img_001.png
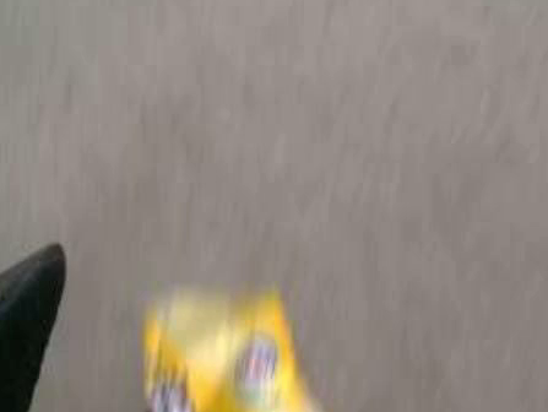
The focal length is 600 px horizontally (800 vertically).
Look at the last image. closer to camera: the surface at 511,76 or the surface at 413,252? the surface at 413,252
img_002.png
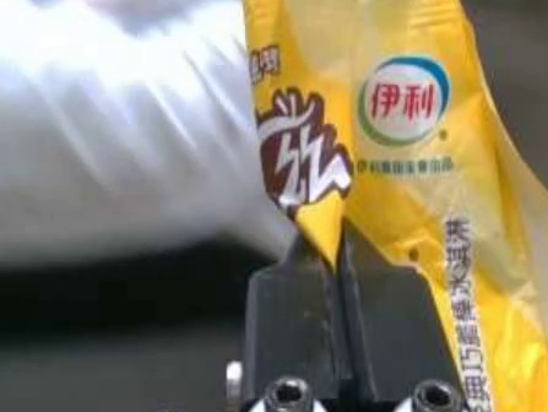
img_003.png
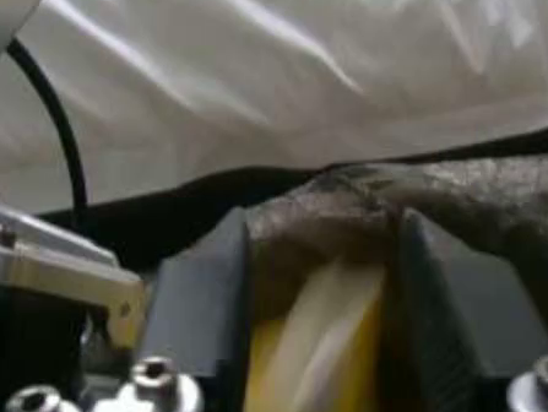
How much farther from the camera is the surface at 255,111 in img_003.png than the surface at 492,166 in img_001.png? 11.3 in
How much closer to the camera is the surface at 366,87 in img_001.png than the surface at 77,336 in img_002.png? 19.1 in
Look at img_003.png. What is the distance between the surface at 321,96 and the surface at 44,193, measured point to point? approximately 11.5 in
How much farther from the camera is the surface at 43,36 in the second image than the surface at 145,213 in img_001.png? 19.6 in
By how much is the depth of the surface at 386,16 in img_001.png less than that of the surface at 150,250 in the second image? 17.7 in
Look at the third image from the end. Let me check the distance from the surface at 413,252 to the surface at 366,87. approximately 3.1 in
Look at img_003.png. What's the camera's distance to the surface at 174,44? approximately 22.9 in
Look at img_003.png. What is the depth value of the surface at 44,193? approximately 23.0 in
